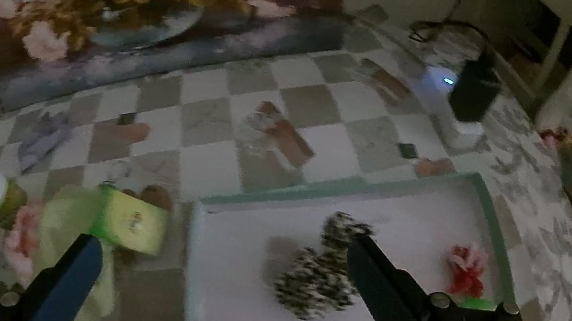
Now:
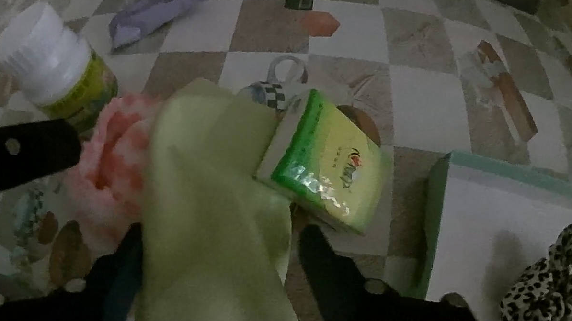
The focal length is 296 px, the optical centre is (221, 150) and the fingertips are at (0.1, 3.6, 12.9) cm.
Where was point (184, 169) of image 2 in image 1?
[55, 237]
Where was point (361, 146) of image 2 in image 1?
[141, 209]
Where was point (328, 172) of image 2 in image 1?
[120, 227]
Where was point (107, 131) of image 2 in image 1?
[21, 224]
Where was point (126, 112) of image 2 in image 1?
[30, 212]
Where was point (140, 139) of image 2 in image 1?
[36, 226]
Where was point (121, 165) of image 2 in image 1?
[31, 241]
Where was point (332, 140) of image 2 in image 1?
[119, 210]
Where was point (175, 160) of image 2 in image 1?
[51, 234]
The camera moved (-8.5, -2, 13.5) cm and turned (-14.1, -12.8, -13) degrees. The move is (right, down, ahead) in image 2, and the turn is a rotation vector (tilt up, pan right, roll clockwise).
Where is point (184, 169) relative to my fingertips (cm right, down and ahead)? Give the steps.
In image 1: (55, 237)
Lens distortion: too large to triangulate
Depth ≈ 13.1 cm
Right of the camera = (x - centre x) × depth / focal length = (184 - 221) × 13.1 / 296 = -1.6 cm
Down from the camera = (y - centre y) × depth / focal length = (169 - 150) × 13.1 / 296 = 0.8 cm
Offset = (right, down, depth) - fingertips = (-1.6, 0.8, 13.1) - (0.1, 3.6, 12.9) = (-1.7, -2.8, 0.2) cm
Would closing now pinch that exact spot? no
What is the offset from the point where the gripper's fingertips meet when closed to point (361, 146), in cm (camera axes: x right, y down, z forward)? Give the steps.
In image 1: (141, 209)
Lens distortion: too large to triangulate
Depth ≈ 13.4 cm
Right of the camera ≈ 6.9 cm
Down from the camera ≈ -0.2 cm
Offset = (right, down, depth) - fingertips = (6.9, -0.2, 13.4) - (0.1, 3.6, 12.9) = (6.8, -3.8, 0.5) cm
Would closing now pinch that exact spot? no
